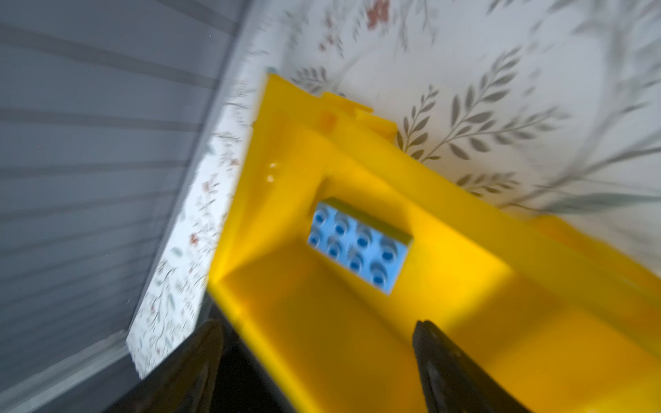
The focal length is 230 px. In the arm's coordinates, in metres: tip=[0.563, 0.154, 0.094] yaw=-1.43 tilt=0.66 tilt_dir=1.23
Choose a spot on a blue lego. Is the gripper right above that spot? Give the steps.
Blue lego: pixel (359, 241)
Spot straight below the gripper: (372, 279)
Offset right in the image ≈ -0.009 m
Offset up in the image ≈ 0.020 m
Image right, in the arm's axes = (cos(yaw), sin(yaw)) = (cos(-1.43), sin(-1.43)) = (0.140, -0.990)
Image up, in the arm's axes = (-sin(yaw), cos(yaw)) = (0.990, 0.140)
Move = offset right * image right + offset up * image up = -0.009 * (0.140, -0.990) + 0.020 * (0.990, 0.140) = (0.019, 0.012) m
Target = tip + move = (0.563, 0.154) + (0.019, 0.012) = (0.582, 0.166) m
Length of the move = sqrt(0.019^2 + 0.012^2) = 0.022 m
Lined up (within 0.02 m)? 0.022 >= 0.02, so no
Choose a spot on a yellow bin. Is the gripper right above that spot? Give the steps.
Yellow bin: pixel (558, 329)
Spot straight below the gripper: (372, 279)
Offset right in the image ≈ 0.087 m
Offset up in the image ≈ -0.009 m
Image right, in the arm's axes = (cos(yaw), sin(yaw)) = (cos(-1.43), sin(-1.43)) = (0.140, -0.990)
Image up, in the arm's axes = (-sin(yaw), cos(yaw)) = (0.990, 0.140)
Move = offset right * image right + offset up * image up = 0.087 * (0.140, -0.990) + (-0.009) * (0.990, 0.140) = (0.003, -0.087) m
Target = tip + move = (0.563, 0.154) + (0.003, -0.087) = (0.566, 0.067) m
Length of the move = sqrt(0.003^2 + (-0.087)^2) = 0.087 m
Lined up (within 0.02 m)? 0.087 >= 0.02, so no
